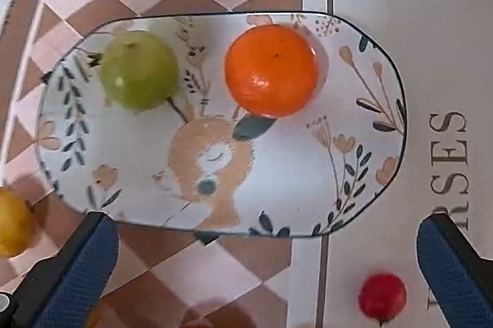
**If an opening were sized for the green apple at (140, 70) but the floral plate at (199, 164) needed to pass through, would it be too narrow or too wide?**
Too narrow

**Which should a helper touch first if told to work through the objects from right to left in this photo, the orange at (270, 68) or the green apple?**
The orange

**If we keep only the pixel columns to the right of the green apple's center, is the orange at (270, 68)'s center kept?**
Yes

**If the orange at (270, 68) were used as a stand-in for the size of the floral plate at (199, 164), would that underestimate or overestimate the size of the floral plate at (199, 164)?**
Underestimate

